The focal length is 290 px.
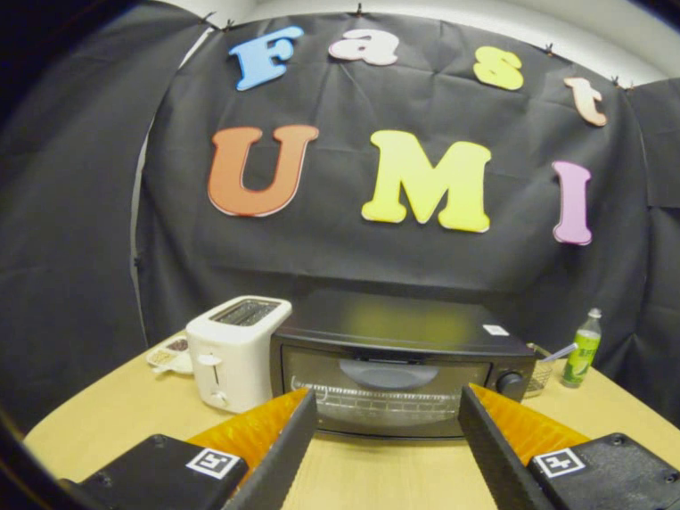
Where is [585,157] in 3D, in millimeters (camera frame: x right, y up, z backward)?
(784, 419, -663)

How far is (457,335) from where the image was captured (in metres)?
0.321

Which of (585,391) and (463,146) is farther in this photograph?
(463,146)

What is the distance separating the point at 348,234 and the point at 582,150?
857 mm

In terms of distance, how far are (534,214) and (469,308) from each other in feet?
1.529

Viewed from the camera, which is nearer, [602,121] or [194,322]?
[194,322]

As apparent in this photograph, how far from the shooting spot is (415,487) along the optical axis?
0.739 feet

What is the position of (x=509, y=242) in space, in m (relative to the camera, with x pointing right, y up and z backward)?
(0.442, 0.048, -0.680)

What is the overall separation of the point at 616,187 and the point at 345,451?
1.161m

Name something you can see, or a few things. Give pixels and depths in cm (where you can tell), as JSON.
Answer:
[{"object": "white wall", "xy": [437, 4]}, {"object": "light wooden table", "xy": [383, 481], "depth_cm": 24.0}]

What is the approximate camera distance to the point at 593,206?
0.653 metres

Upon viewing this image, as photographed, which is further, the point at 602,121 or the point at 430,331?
the point at 602,121

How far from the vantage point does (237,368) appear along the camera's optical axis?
34.3 centimetres

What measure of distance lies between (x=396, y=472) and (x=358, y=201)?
0.668 meters

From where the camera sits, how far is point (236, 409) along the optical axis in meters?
0.350

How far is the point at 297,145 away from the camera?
761 mm

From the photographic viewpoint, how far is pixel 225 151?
772 millimetres

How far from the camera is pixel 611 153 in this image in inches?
25.14
